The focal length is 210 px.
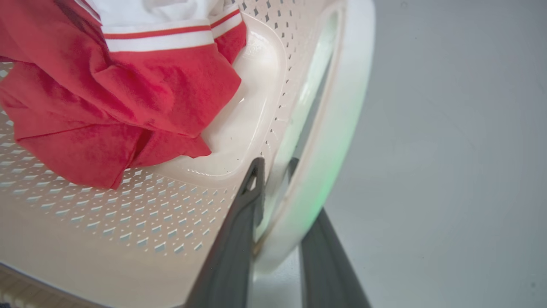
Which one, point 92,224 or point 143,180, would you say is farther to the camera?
point 143,180

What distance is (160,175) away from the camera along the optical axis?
0.230 m

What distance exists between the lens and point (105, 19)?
0.155 metres

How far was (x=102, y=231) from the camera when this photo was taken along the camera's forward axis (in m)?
0.148

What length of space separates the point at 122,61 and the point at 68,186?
115 millimetres

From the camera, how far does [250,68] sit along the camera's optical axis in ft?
0.774

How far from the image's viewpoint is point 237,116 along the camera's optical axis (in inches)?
9.52

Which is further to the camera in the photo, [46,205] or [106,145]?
[106,145]

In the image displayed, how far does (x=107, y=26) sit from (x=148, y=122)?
0.077 meters

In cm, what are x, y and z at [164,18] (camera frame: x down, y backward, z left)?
(-10.2, -16.2, 8.4)

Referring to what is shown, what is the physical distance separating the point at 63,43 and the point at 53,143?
7.9 centimetres

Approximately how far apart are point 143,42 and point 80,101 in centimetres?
6.7

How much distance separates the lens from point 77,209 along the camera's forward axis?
156 mm

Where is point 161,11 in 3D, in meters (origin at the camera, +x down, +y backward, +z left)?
(-0.107, -0.161, 0.085)

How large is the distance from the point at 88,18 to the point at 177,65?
74 millimetres

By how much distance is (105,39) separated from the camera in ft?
0.515

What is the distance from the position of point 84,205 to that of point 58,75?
10.0cm

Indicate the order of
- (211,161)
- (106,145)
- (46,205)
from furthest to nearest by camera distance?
(211,161) → (106,145) → (46,205)

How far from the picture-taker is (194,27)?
0.170m

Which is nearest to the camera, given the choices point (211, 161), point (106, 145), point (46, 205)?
point (46, 205)

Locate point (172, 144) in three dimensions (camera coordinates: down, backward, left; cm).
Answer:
(-0.6, -21.1, 9.9)

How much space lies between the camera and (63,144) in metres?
0.170
